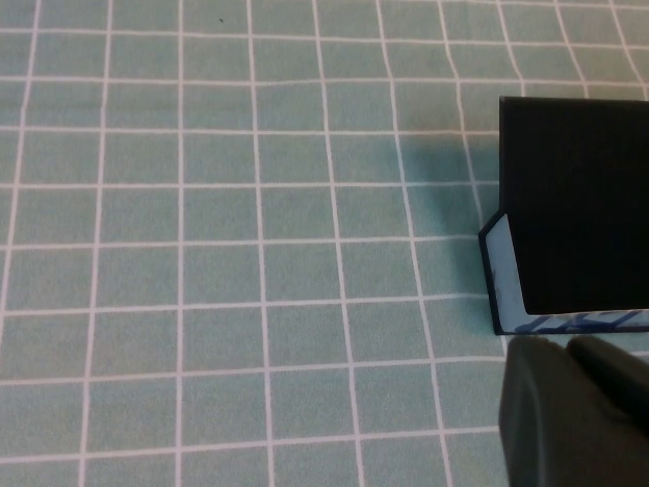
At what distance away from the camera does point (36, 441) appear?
1.071 ft

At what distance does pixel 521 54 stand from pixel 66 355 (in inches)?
14.94

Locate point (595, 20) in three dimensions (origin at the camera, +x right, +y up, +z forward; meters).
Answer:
(0.214, 0.176, 0.504)

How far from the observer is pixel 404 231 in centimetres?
40.5

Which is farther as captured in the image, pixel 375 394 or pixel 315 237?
pixel 315 237

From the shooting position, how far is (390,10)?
0.484 m

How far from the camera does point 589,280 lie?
1.169 ft

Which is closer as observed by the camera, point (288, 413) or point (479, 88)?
point (288, 413)

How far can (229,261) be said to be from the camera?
38.1cm

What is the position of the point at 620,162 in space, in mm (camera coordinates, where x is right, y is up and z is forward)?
(174, 48, 376)

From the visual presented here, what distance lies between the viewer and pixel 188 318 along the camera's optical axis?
0.363m

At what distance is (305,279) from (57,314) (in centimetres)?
14.3

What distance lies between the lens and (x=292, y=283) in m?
0.380

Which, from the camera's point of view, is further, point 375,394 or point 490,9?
point 490,9

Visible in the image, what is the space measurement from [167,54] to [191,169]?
0.309 ft

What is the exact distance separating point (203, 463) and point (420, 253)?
0.180m

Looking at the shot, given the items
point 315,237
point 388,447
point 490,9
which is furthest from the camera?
point 490,9

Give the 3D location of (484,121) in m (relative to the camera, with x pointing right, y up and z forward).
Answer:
(0.113, 0.087, 0.449)

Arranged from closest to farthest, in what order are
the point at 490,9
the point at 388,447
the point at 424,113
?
1. the point at 388,447
2. the point at 424,113
3. the point at 490,9

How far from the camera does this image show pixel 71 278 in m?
0.365

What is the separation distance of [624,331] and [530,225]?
9.3cm

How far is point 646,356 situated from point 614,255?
7.3cm

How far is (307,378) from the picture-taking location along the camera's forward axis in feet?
1.170
